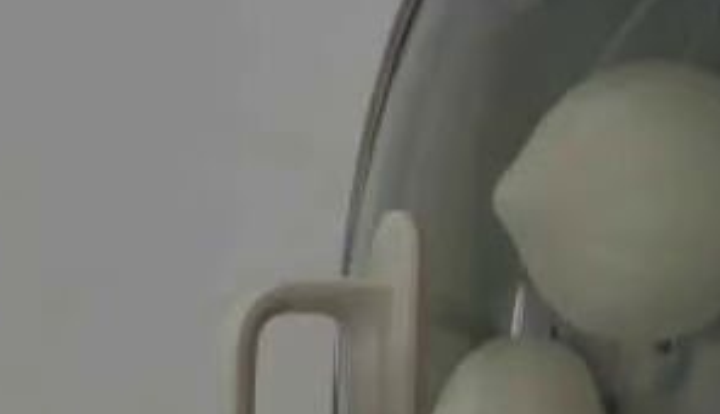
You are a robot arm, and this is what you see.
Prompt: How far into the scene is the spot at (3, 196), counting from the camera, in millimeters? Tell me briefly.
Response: The estimated depth of the spot at (3, 196) from the camera is 479 mm.

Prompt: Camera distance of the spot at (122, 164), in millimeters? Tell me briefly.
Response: The spot at (122, 164) is at a depth of 498 mm.

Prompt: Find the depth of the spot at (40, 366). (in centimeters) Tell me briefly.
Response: The spot at (40, 366) is at a depth of 46.8 cm.

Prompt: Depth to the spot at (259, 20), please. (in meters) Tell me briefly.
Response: The spot at (259, 20) is at a depth of 0.526 m.

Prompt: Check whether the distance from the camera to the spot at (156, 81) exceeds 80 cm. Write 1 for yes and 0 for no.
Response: 0

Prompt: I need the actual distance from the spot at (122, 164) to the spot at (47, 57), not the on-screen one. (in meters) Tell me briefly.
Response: Measured in 3D, the distance from the spot at (122, 164) to the spot at (47, 57) is 0.085 m.

